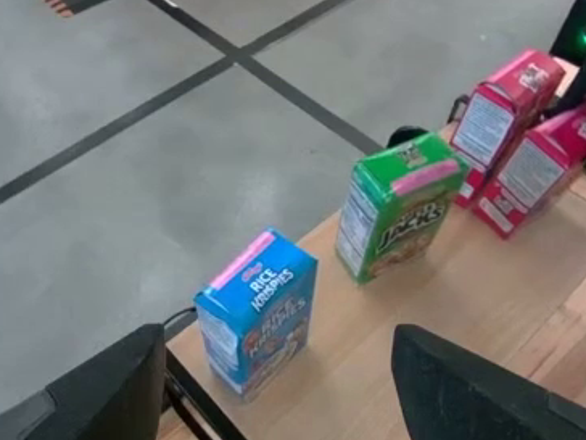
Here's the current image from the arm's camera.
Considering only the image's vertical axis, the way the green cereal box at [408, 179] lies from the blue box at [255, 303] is up.
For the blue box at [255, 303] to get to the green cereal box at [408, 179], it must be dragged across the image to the right.
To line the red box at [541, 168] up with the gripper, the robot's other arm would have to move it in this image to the left.
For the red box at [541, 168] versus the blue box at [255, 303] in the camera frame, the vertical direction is up.
